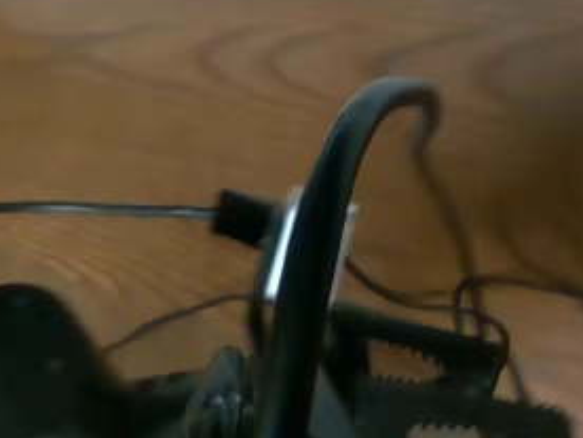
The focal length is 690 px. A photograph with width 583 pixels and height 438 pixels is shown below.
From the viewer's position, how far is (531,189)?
0.499 metres

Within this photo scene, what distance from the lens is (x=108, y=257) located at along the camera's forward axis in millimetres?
685

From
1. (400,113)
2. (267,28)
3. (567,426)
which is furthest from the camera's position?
(267,28)

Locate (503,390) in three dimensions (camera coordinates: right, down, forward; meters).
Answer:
(0.141, 0.113, 0.478)

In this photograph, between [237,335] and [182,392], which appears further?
[237,335]

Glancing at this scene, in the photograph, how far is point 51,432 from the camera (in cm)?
20.5

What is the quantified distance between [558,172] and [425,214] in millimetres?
99

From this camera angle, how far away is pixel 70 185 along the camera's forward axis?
738 mm

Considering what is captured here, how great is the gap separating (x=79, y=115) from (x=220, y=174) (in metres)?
0.227

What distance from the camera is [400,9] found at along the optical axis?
1.925ft

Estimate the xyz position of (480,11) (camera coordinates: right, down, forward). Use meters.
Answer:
(0.152, -0.167, 0.549)

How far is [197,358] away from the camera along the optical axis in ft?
1.982

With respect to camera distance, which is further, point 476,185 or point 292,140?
point 292,140

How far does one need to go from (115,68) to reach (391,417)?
0.614 meters

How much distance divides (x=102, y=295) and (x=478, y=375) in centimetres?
43.8

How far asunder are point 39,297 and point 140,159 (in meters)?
0.477

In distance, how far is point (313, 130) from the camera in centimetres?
60.0

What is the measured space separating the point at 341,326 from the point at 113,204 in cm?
43.3

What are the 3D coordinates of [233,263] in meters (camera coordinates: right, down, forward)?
(-0.052, 0.038, 0.609)

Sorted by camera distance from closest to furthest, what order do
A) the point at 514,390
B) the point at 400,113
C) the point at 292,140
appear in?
1. the point at 514,390
2. the point at 400,113
3. the point at 292,140

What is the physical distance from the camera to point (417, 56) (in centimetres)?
56.8

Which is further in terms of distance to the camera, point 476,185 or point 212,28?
point 212,28

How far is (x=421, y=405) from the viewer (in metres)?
0.235
